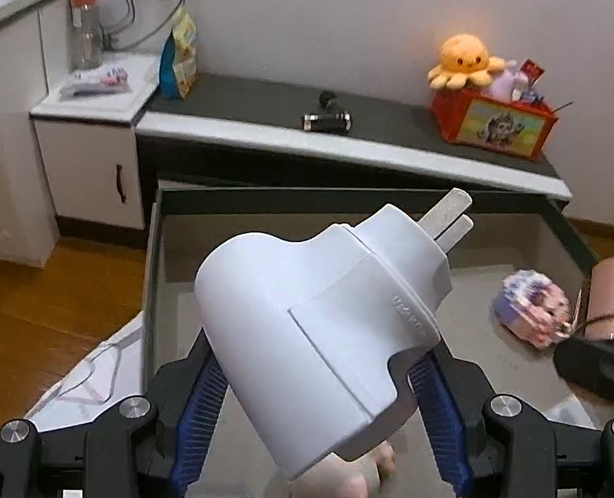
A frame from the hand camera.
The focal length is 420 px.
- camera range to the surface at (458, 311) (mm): 266
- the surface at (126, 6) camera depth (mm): 1014
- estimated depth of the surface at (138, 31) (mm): 1072
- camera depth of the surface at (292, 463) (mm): 78
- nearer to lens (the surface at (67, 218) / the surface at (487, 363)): surface at (487, 363)
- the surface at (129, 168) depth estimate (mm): 985
